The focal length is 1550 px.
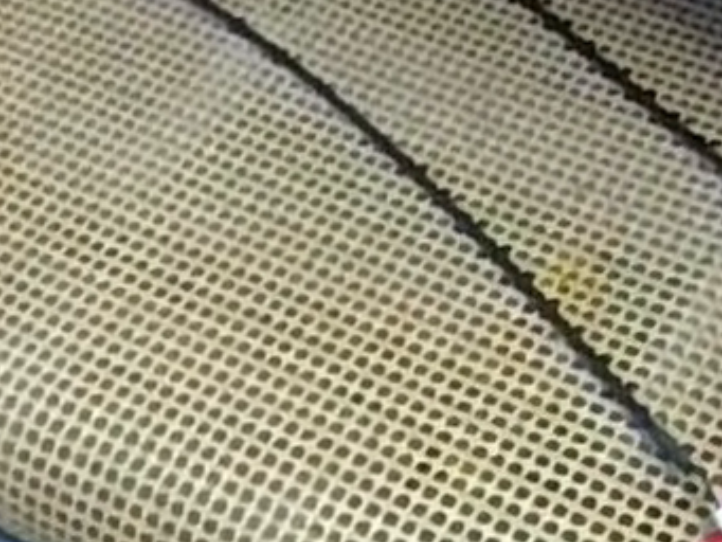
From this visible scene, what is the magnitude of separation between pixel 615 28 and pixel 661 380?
137 millimetres

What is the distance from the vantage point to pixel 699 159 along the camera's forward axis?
45.0 cm

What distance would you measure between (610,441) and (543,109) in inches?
4.65

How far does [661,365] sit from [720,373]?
15 mm

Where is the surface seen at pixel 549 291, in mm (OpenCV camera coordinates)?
(51, 6, 419)

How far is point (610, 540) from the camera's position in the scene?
36.8cm

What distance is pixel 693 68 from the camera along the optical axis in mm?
474

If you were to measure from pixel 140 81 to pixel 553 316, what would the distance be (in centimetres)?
15.1

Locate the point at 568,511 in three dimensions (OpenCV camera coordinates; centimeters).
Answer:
(5.1, 5.8, 37.4)

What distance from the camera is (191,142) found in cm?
46.5

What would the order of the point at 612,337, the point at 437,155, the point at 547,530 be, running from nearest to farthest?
the point at 547,530 < the point at 612,337 < the point at 437,155

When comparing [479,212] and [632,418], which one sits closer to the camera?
[632,418]

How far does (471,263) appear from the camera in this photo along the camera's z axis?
429 millimetres

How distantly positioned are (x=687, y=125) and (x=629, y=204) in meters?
0.04

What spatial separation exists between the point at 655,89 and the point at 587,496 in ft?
0.48

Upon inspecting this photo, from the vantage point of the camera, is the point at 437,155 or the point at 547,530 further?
the point at 437,155

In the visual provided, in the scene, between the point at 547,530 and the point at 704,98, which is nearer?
the point at 547,530

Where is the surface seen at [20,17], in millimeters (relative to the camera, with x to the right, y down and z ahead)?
(-108, -80, 497)

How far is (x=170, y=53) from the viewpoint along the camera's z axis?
480 millimetres

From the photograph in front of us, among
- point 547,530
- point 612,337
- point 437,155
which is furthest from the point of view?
point 437,155

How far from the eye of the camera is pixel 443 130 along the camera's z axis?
17.99 inches

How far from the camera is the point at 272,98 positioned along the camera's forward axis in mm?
466

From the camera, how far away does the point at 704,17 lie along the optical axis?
48.4cm
